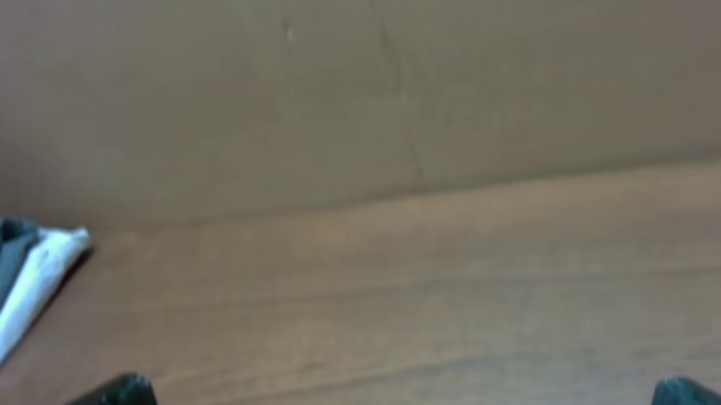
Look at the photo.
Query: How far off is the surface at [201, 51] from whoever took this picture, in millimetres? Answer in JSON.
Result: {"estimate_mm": 613}
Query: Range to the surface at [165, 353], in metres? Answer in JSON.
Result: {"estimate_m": 0.608}
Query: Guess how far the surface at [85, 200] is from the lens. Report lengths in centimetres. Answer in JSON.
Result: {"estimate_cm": 80.4}
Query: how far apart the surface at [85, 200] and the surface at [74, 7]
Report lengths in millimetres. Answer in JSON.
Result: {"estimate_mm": 307}
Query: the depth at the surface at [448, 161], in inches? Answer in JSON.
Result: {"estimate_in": 26.5}
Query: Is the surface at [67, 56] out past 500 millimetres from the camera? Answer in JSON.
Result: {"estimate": true}
